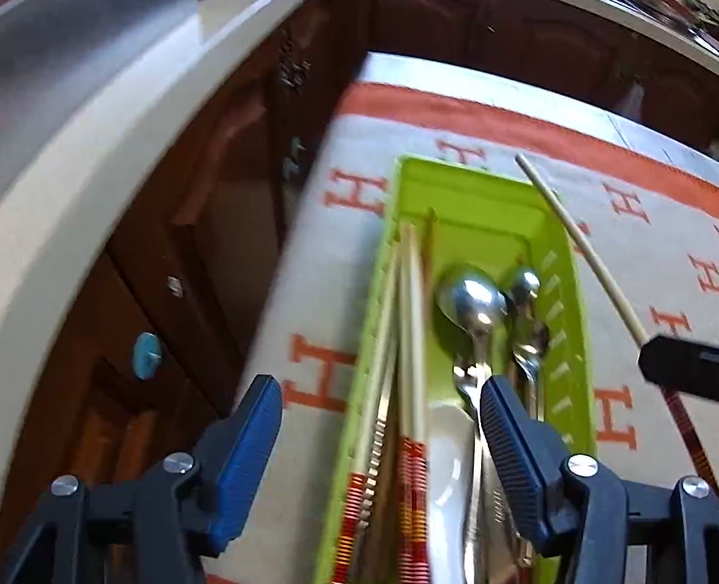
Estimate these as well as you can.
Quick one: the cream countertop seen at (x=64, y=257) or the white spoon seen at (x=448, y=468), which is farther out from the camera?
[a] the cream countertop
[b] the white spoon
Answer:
b
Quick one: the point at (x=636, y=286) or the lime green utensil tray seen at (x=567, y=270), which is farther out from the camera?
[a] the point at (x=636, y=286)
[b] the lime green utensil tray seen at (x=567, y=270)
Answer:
a
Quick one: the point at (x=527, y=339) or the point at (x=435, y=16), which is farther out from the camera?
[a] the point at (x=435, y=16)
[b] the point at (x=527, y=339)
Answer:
a
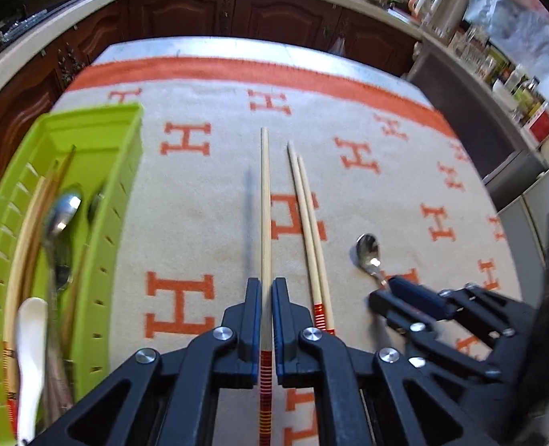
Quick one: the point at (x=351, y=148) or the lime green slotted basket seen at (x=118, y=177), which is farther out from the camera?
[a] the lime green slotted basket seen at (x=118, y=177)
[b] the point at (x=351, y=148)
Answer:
b
